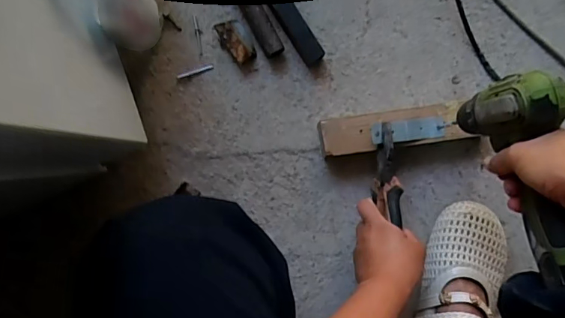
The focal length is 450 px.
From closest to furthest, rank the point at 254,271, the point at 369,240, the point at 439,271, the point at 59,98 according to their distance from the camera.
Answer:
1. the point at 254,271
2. the point at 59,98
3. the point at 369,240
4. the point at 439,271

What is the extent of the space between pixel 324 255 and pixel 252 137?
18.7cm

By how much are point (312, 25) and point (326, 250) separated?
304 millimetres

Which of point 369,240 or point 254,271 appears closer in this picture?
point 254,271

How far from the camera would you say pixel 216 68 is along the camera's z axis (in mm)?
600

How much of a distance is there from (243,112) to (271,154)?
2.63 inches

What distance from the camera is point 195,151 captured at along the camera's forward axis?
602mm

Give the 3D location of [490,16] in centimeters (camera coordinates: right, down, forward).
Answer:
(28.4, -19.4, 61.8)

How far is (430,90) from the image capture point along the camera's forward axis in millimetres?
621

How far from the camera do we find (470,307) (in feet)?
1.76

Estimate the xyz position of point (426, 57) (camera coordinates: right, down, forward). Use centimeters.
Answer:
(19.8, -14.0, 62.3)

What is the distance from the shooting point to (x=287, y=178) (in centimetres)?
61.0

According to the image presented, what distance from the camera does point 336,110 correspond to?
611 mm

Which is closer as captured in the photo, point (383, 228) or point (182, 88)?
point (383, 228)

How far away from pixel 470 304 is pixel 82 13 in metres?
0.53

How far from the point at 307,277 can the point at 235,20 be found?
1.171ft

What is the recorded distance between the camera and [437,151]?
2.024ft

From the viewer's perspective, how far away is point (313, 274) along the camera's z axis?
24.14 inches

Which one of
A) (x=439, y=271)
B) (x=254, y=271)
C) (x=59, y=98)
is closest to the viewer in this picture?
(x=254, y=271)

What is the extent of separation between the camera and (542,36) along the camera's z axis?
62.5cm

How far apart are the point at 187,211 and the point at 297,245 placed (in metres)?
0.26

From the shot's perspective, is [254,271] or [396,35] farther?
[396,35]

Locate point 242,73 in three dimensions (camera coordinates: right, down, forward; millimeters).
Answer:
(-53, -113, 600)
